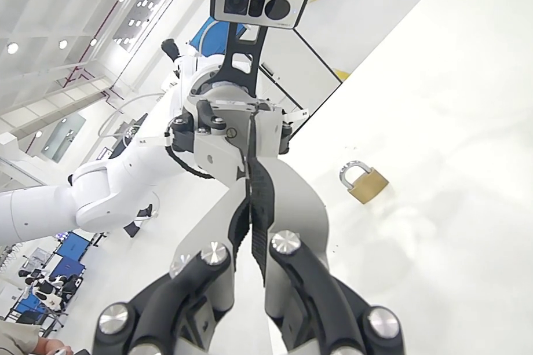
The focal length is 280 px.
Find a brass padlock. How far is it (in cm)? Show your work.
Position in the image: (364, 180)
Endpoints: (348, 192), (373, 168)
Apparent size = √((373 − 348)² + (192 − 168)²) = 35 px
Actual size ≈ 4.3 cm
Distance = focal length × actual size / apparent size = 280 × 4.3 / 35 = 34.4 cm
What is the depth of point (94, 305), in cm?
378.5
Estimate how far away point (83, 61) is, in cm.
585.3
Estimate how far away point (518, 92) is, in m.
0.276
